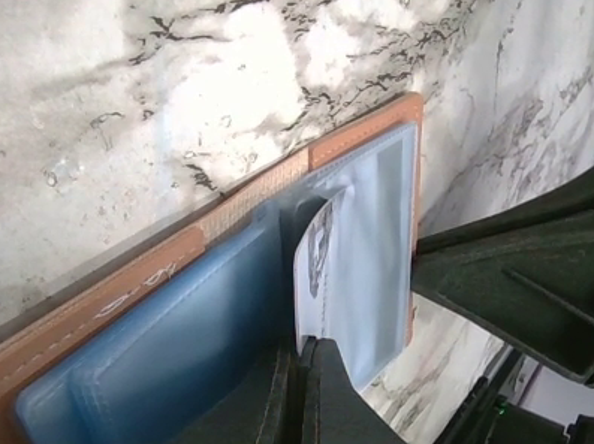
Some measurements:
Does the point at 528,100 lie farther from the camera than the point at 75,175? Yes or no?
Answer: Yes.
Could you check which is nearer to the camera, the point at 466,42 or the point at 53,254?
Answer: point at 53,254
Figure out whether the point at 566,332 or the point at 178,361 is nearer the camera.
Answer: point at 178,361
